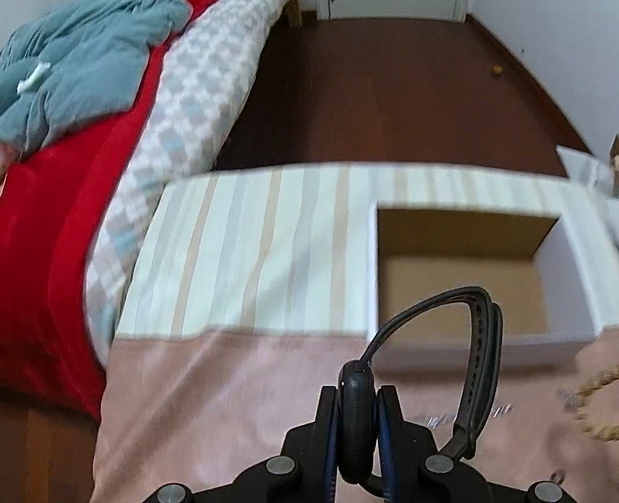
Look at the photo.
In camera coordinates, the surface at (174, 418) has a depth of 27.0 centimetres.
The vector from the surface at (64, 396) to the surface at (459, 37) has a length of 231.0 centimetres.
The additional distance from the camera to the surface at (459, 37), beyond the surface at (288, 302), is 136.1 centimetres.
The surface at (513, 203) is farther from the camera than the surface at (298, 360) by 7.1 centimetres.
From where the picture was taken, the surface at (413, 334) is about 29.1 centimetres away.
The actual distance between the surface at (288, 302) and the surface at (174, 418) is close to 14.9 centimetres.
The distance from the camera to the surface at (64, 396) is 44.3 centimetres.
